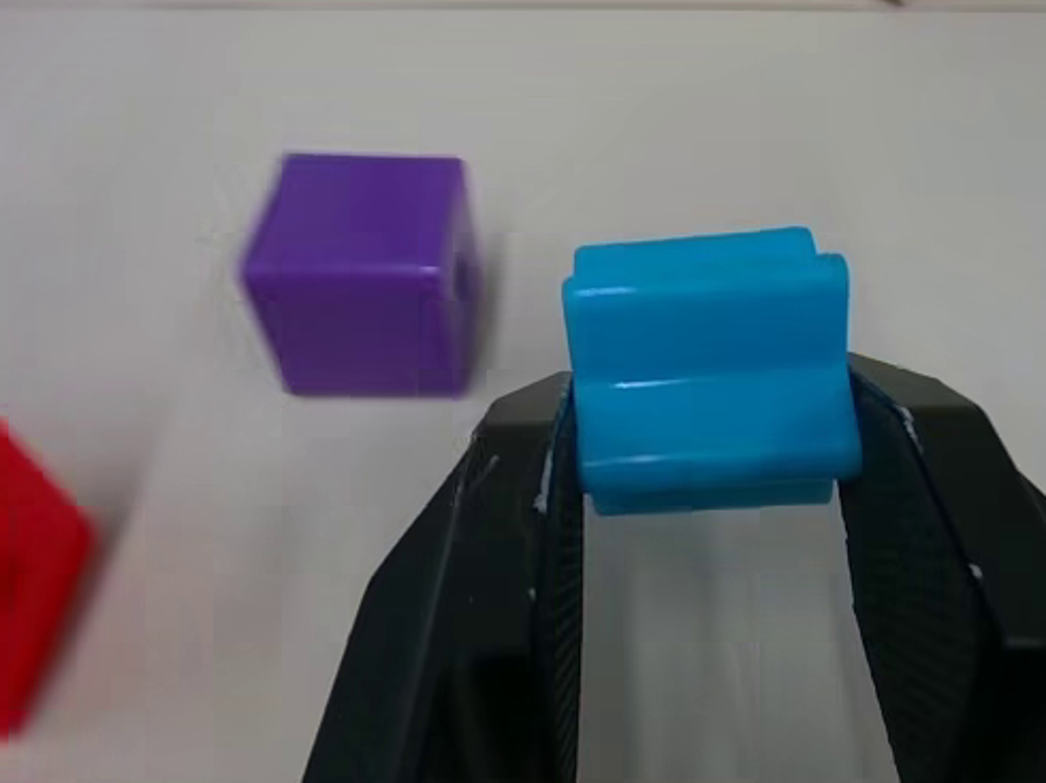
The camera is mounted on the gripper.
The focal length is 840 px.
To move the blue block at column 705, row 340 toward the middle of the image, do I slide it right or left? left
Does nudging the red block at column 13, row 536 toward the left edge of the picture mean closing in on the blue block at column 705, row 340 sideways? no
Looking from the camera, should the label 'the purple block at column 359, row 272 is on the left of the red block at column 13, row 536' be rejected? yes
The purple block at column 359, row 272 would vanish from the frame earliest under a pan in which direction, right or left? right
